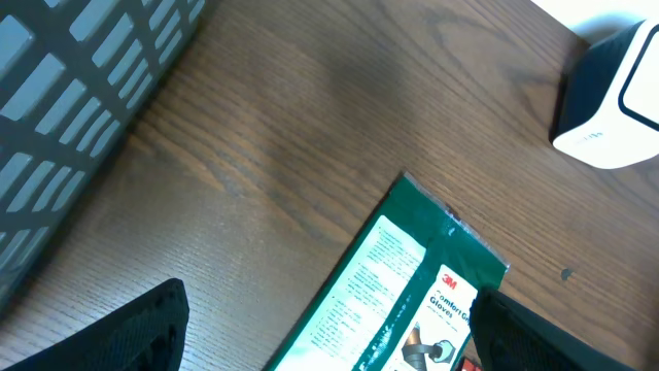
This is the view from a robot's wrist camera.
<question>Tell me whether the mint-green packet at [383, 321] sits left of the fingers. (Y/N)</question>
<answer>N</answer>
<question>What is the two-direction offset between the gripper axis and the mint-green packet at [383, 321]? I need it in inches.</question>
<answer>Shift 1.6 inches to the right and 5.6 inches down.</answer>
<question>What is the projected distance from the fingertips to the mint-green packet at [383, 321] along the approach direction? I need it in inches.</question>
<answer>Looks like 4.8 inches.</answer>
